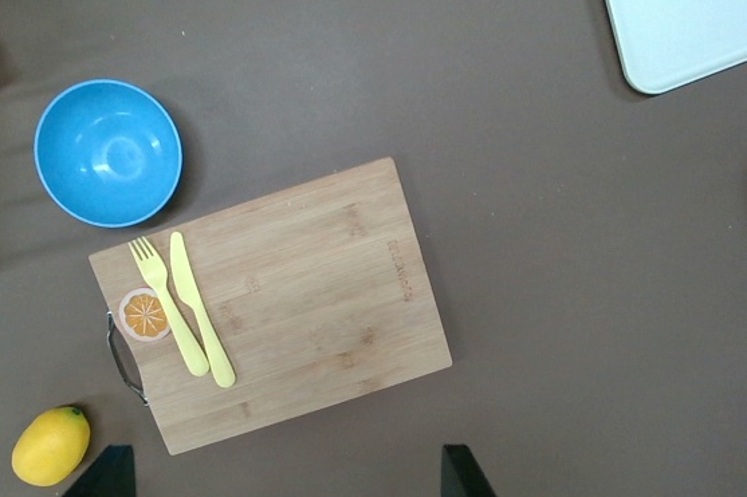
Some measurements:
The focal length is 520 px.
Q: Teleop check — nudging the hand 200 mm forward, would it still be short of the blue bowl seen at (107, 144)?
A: Yes.
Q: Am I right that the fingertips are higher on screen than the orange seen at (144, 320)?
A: No.
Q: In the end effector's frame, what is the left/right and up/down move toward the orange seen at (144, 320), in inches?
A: In the gripper's frame, pointing the fingers straight at the orange seen at (144, 320) calls for a shift of 6.9 in to the left and 1.3 in down.
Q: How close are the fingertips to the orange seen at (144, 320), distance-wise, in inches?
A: The fingertips are 16.4 in from the orange seen at (144, 320).
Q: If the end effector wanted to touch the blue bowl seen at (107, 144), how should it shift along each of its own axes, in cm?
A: Using the gripper's own axes, the move from the fingertips to the blue bowl seen at (107, 144) is 20.3 cm to the left, 14.6 cm up and 36.3 cm forward.
